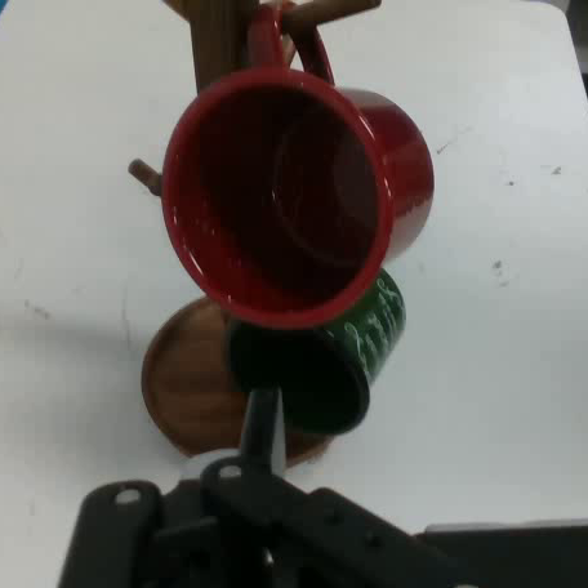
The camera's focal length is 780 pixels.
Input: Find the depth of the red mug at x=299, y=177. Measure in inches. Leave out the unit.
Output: 15.2
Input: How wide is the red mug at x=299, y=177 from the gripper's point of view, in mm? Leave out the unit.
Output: 95
